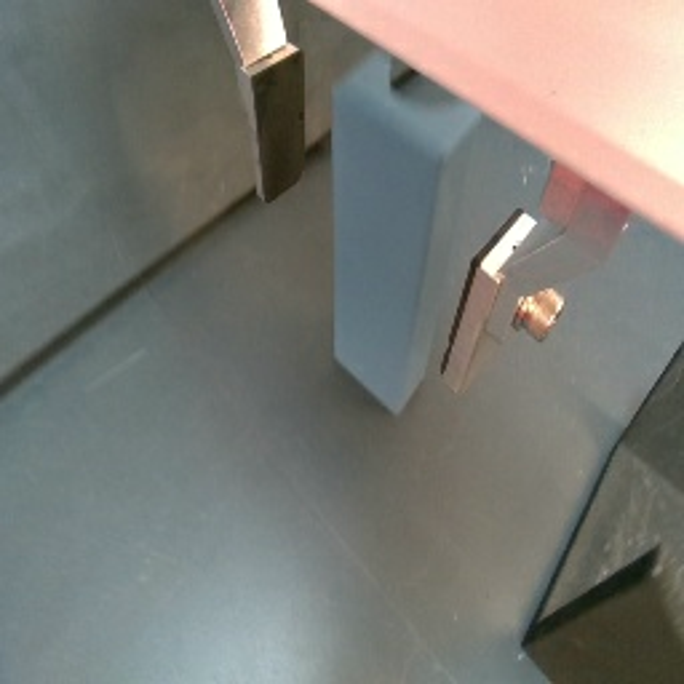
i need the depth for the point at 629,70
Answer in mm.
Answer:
~63 mm
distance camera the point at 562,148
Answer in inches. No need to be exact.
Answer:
~3 in
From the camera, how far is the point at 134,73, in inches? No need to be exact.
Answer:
~8 in
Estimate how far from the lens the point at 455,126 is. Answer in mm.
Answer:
~112 mm
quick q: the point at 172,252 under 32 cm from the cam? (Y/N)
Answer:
Y
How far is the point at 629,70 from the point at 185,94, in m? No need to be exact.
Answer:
~0.22 m
